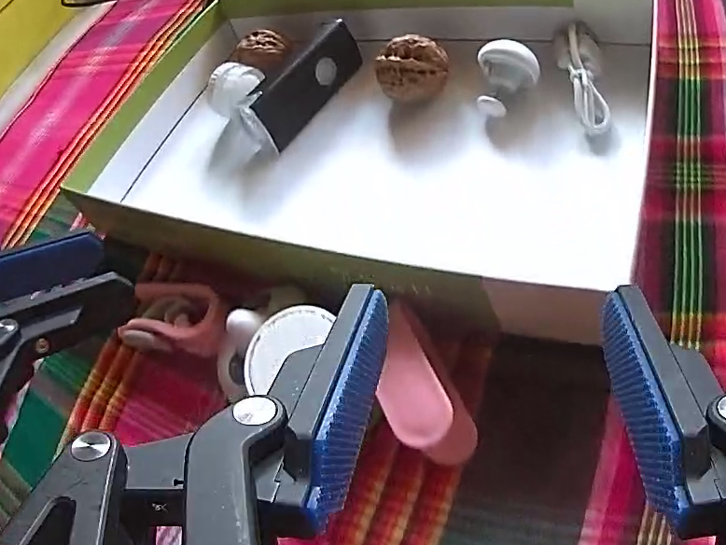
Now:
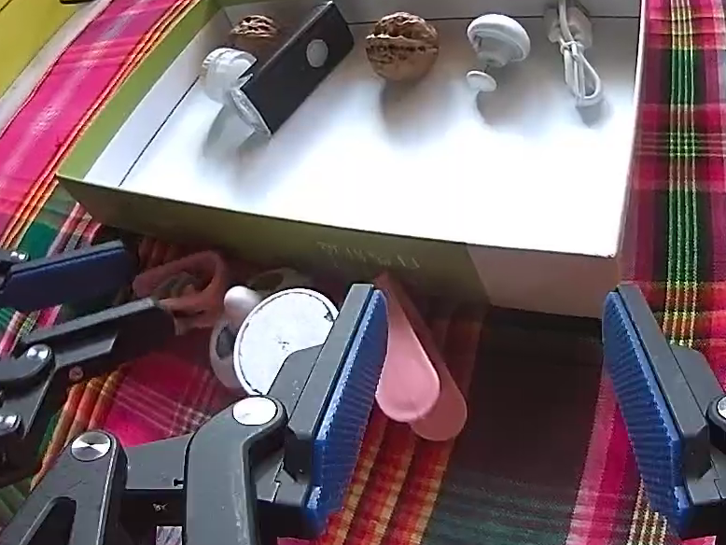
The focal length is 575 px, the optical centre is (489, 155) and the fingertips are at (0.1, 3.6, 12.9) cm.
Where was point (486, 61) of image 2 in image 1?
[497, 86]
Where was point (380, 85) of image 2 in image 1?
[388, 106]
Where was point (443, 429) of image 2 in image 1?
[454, 454]
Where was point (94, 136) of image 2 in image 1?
[98, 148]
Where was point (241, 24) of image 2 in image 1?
[248, 39]
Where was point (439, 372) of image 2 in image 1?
[451, 398]
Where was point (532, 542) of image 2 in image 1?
out of view
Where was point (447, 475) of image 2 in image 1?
[457, 498]
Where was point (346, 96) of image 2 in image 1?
[354, 117]
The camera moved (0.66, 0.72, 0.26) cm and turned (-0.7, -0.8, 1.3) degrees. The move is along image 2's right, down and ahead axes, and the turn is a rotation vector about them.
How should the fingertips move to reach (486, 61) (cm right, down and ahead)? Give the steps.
Same point in image 1: (497, 86)
Lens distortion: small
Without the rotation = (497, 86) rotated by (0.7, 0.8, -1.3) degrees = (503, 79)
Disparity in y = 79 - 61 = 18 px
Pixels from centre = 79 - 155 = -76 px
Depth = (focal length * move down - pixels from centre * move ahead) / disparity = (575 * 0.72 - (-76) * 0.26) / 18 = (414 - (-19.76)) / 18 = 433.76 / 18 = 24.1 cm
Right of the camera = (x - centre x) * depth / focal length = (486 - 489) * 24.1 / 575 = -0.1 cm
Down from the camera = (y - centre y) * depth / focal length = (61 - 155) * 24.1 / 575 = -3.9 cm
From the fingertips = (right, down, depth) - fingertips = (-0.1, -3.9, 24.1) - (0.1, 3.6, 12.9) = (-0.2, -7.5, 11.2) cm
Is that point where the fingertips would close? no
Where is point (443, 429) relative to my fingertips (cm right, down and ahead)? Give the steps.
Same point in image 1: (454, 454)
Lens distortion: significant, but it mostly cancels in the depth
Without the rotation = (454, 454) rotated by (0.7, 0.8, -1.3) degrees = (469, 446)
Disparity in x = 469 - 443 = 26 px
Pixels from centre = 469 - 489 = -20 px
Depth = (focal length * move right - pixels from centre * move ahead) / disparity = (575 * 0.66 - (-20) * 0.26) / 26 = (379.5 - (-5.2)) / 26 = 384.7 / 26 = 14.8 cm
Right of the camera: about -1.3 cm
Down from the camera: about 7.7 cm
From the fingertips = (right, down, depth) - fingertips = (-1.3, 7.7, 14.8) - (0.1, 3.6, 12.9) = (-1.4, 4.1, 1.9) cm
Is that point where the fingertips would close? no
